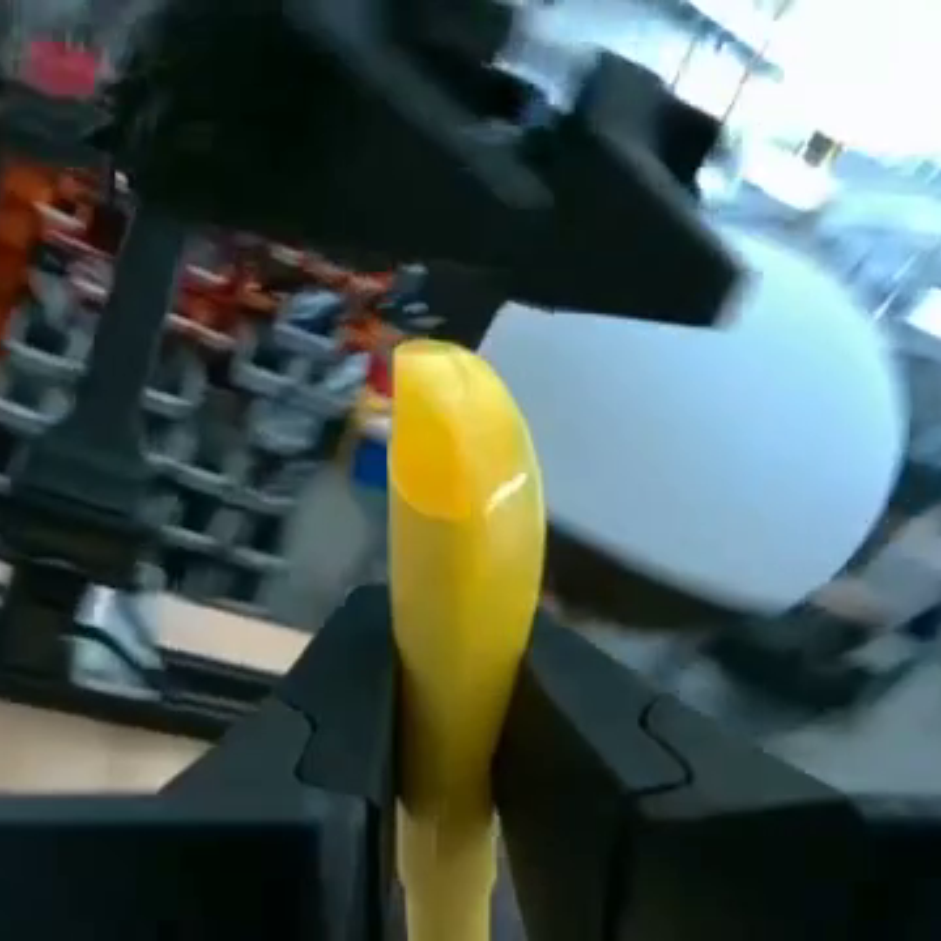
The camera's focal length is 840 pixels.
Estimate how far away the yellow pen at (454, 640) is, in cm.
8.0
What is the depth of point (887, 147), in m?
4.134
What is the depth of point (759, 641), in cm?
292.4
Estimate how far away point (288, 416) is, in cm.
211.4
